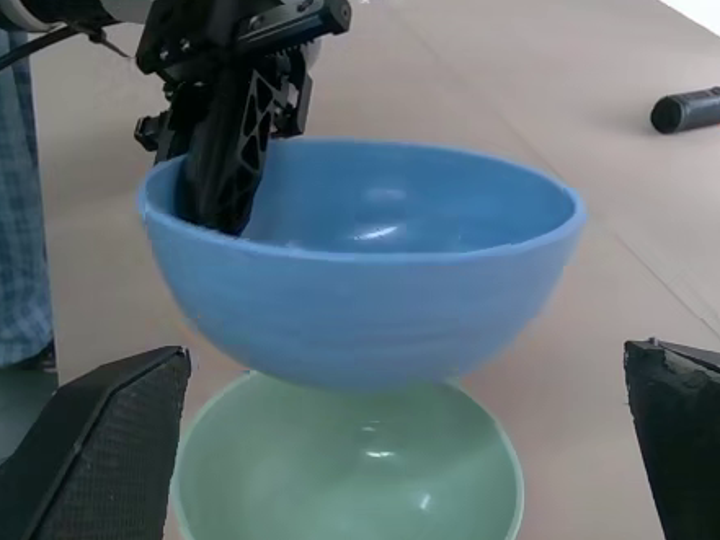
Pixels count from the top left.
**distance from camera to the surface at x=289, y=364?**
about 18.2 centimetres

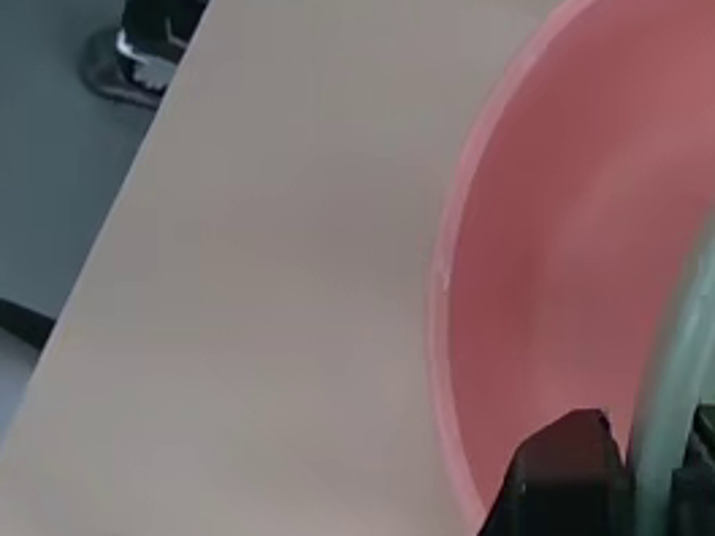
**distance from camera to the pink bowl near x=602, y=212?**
about 20.2 centimetres

